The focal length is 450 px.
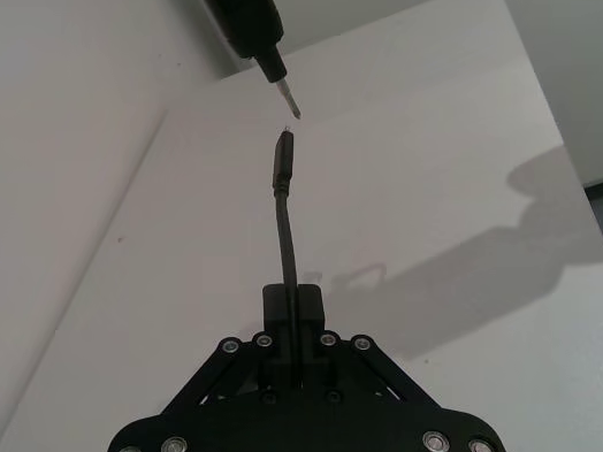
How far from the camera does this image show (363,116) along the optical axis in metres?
0.58

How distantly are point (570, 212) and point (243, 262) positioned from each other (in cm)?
27.2

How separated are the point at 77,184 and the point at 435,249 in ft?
1.48

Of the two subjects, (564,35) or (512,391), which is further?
(564,35)

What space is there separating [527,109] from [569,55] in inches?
24.86

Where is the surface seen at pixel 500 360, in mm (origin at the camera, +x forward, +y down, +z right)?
(281, 83, 121)

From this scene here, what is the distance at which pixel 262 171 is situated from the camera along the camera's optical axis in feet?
1.79

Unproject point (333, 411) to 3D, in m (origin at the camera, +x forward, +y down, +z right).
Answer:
(0.120, 0.050, 0.008)

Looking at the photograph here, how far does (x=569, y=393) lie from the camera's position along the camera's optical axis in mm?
256

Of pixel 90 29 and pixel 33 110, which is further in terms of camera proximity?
pixel 90 29

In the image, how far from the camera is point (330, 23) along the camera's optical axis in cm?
90.1

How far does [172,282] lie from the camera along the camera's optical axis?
42.6cm

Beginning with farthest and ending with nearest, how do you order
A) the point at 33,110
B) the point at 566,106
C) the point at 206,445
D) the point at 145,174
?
the point at 566,106, the point at 145,174, the point at 33,110, the point at 206,445

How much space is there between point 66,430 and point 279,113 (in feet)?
1.62

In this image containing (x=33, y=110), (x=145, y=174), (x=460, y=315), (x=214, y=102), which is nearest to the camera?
(x=460, y=315)

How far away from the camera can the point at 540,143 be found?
1.434 feet

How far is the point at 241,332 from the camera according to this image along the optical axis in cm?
35.2

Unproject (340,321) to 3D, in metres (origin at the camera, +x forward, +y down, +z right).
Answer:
(0.335, 0.071, 0.028)

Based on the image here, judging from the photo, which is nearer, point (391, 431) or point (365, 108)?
point (391, 431)

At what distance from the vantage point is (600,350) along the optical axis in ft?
0.89

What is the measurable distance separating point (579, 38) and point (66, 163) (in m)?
0.99

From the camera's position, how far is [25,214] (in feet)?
1.61

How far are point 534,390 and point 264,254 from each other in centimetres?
24.1
